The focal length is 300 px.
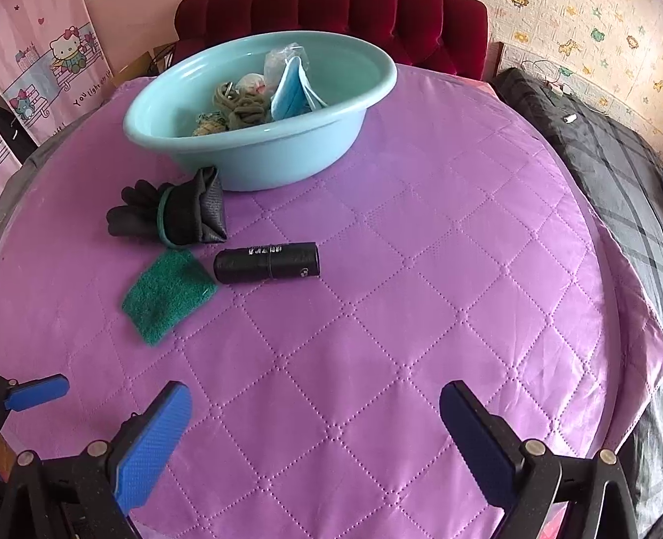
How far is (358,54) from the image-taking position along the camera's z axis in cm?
27.9

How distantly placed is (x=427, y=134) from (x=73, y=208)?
1.499ft

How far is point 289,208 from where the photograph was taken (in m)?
0.269

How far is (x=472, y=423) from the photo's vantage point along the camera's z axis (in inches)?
3.17

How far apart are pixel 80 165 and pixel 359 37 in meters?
1.024

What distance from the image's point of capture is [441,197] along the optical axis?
10.49 inches

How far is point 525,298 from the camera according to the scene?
211mm

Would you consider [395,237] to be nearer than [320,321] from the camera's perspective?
No

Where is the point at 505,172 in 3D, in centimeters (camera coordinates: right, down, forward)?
(19.4, -11.2, 28.5)

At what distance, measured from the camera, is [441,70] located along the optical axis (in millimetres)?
936

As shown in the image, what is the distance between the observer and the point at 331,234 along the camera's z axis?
25.0 centimetres

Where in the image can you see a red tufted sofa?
[333, 9]

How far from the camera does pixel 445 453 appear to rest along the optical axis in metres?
0.162

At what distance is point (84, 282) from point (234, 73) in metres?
0.314

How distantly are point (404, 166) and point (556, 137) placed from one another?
0.876 meters

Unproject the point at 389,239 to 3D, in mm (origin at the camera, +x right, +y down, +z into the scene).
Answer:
(48, -25, 245)

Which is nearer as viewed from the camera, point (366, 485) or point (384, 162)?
point (366, 485)

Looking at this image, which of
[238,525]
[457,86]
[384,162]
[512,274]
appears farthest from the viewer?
[457,86]

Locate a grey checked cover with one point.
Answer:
(643, 191)
